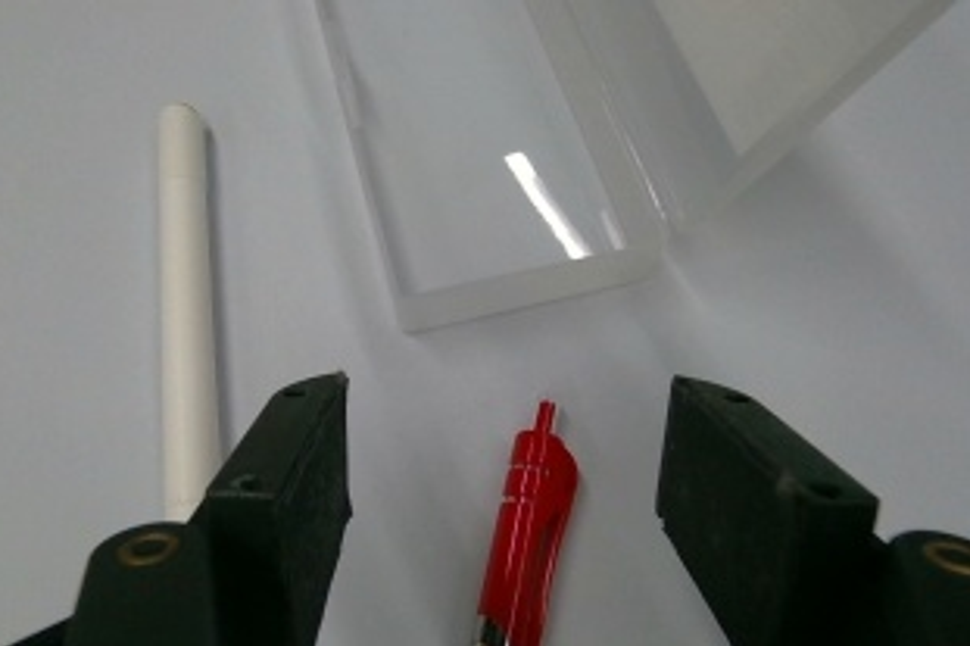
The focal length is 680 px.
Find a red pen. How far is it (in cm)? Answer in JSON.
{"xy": [538, 485], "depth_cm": 15.5}
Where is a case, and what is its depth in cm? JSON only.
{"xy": [566, 123], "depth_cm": 20.5}
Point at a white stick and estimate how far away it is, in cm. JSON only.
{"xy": [194, 457], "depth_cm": 15.9}
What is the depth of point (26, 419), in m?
0.17
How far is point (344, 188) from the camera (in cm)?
19.7
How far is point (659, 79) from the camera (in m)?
0.21
